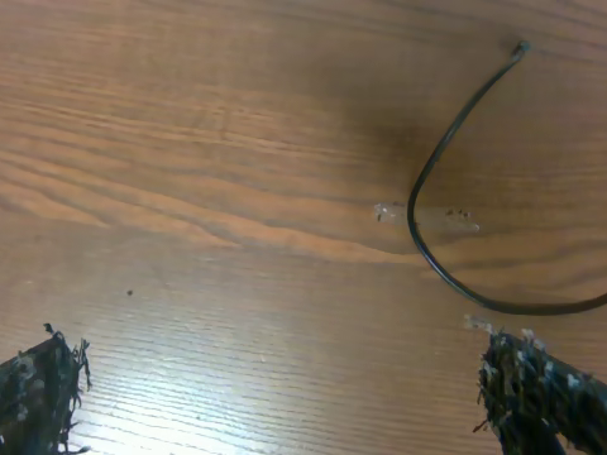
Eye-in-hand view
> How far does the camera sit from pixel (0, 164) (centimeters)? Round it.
31 cm
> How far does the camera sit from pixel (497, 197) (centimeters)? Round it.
33 cm
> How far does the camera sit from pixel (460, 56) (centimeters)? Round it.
35 cm
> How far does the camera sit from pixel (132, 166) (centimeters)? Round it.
32 cm
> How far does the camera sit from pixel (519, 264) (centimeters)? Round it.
33 cm
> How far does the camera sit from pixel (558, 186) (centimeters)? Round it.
34 cm
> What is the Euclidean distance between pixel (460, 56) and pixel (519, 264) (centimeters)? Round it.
17 cm
